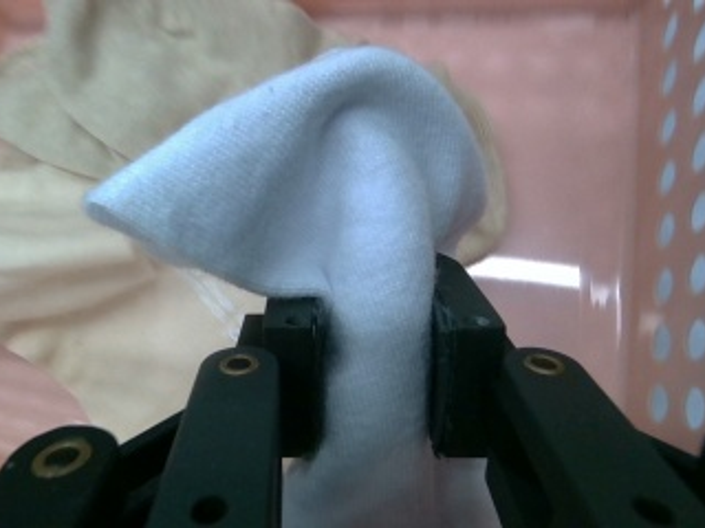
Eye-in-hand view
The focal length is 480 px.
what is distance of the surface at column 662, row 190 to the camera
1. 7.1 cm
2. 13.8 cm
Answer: 2
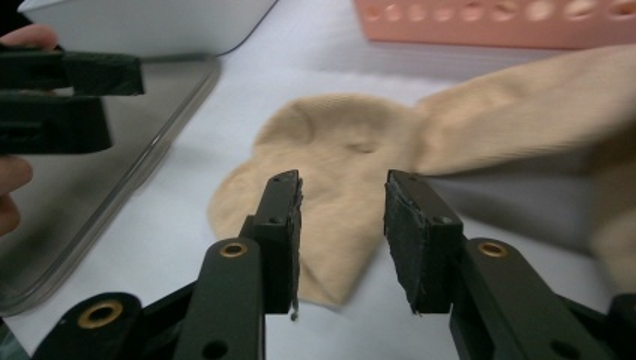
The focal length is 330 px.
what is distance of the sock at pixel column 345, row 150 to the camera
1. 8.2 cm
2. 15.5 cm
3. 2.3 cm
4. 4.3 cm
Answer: 2
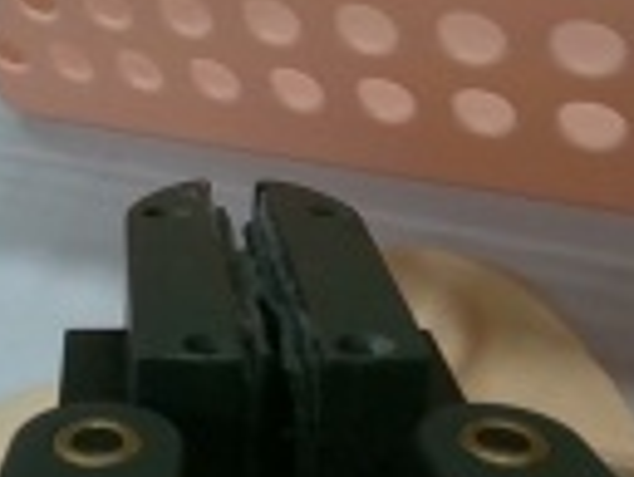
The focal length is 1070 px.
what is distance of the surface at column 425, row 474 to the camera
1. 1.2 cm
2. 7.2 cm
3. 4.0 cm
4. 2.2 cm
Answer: 2
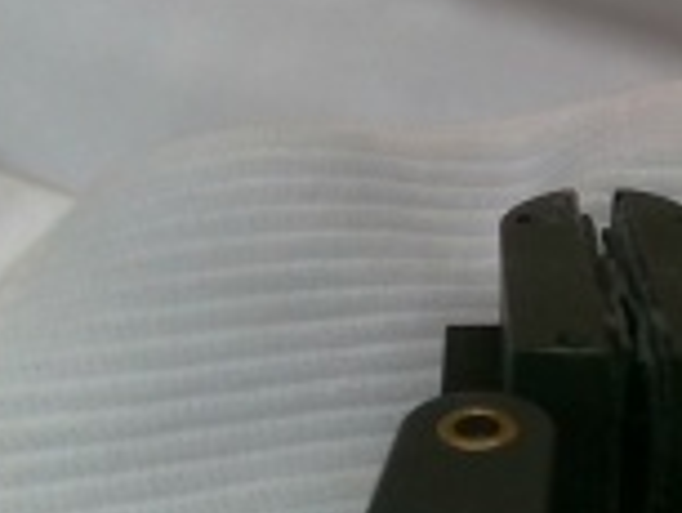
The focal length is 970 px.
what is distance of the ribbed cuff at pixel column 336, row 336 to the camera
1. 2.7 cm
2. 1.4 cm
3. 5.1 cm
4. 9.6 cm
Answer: 4
